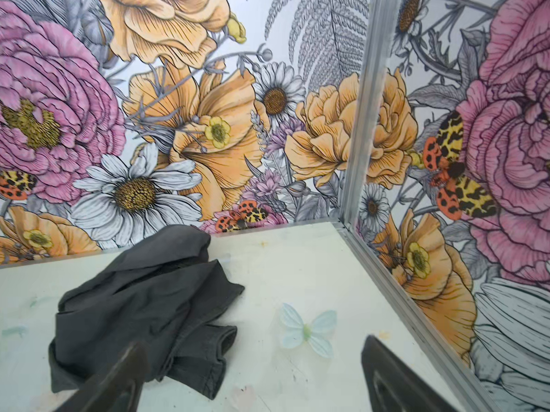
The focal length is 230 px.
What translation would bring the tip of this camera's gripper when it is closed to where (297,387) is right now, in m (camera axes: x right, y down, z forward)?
(0.041, 0.187, 0.232)

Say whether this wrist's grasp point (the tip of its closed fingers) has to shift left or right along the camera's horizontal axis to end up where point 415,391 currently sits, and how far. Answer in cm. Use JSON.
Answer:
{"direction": "right", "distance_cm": 4.8}

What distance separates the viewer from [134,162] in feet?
1.700

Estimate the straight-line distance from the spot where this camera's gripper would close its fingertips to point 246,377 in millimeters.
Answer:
305

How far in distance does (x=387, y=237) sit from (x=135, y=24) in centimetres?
66.0

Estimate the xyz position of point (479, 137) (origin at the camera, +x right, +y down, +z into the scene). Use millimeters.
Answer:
(280, -88, 354)

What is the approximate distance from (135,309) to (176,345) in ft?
0.269

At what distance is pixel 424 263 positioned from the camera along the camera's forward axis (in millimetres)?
468

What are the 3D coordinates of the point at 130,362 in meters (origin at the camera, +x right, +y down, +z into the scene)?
(-0.049, 0.050, 0.072)

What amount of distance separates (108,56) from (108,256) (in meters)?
0.420

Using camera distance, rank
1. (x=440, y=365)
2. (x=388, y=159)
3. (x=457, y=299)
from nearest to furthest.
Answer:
(x=440, y=365)
(x=457, y=299)
(x=388, y=159)

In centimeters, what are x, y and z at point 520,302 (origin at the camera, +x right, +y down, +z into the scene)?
(31.4, 11.7, 32.4)

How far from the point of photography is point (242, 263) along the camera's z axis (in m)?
0.528

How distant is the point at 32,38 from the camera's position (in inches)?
15.36

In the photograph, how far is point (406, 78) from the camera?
0.466 meters

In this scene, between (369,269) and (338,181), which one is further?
(338,181)

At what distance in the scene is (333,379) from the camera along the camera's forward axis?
1.093ft

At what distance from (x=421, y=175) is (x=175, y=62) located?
51.3 centimetres

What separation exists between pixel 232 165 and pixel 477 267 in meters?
0.491

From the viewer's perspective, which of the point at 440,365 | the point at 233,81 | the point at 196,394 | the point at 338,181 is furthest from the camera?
the point at 338,181

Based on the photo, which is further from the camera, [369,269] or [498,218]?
[369,269]

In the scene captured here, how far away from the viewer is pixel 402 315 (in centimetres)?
42.8

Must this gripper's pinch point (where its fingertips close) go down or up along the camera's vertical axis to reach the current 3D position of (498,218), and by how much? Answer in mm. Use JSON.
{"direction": "up", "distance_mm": 38}

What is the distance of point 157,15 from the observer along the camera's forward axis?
16.54 inches

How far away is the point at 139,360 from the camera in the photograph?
0.253 ft

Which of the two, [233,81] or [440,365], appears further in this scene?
[233,81]

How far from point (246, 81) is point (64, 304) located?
0.541 meters
